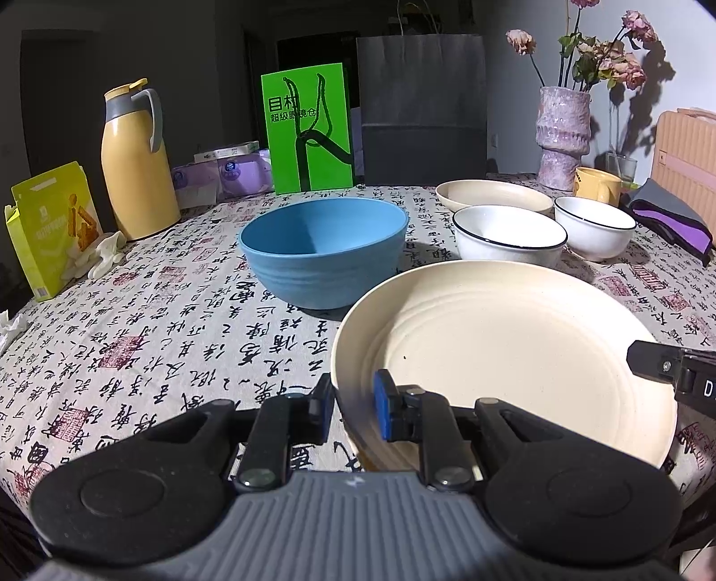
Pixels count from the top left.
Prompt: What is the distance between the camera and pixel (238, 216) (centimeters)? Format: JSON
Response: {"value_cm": 59.0}

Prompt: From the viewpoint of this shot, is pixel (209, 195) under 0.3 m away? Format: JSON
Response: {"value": false}

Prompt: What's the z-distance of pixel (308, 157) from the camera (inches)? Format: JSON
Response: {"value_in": 26.0}

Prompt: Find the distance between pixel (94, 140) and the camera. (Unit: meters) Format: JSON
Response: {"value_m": 2.260}

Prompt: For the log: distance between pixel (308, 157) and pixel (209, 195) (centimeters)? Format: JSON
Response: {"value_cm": 23.9}

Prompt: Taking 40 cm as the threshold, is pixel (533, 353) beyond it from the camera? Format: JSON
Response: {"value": false}

